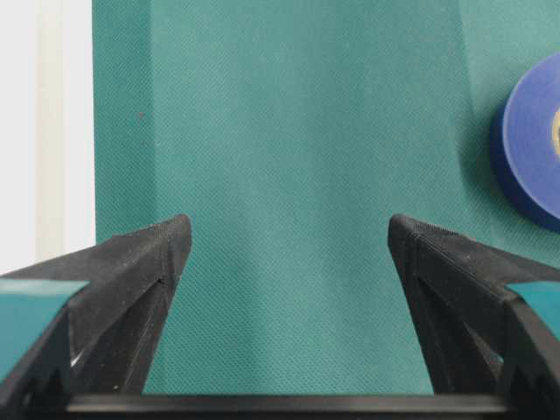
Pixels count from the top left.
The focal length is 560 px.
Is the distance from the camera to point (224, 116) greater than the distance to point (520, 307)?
Yes
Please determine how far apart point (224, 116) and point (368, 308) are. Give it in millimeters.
102 mm
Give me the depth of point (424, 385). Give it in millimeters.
217 mm
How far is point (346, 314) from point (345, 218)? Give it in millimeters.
39 mm
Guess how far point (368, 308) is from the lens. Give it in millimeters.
224 mm
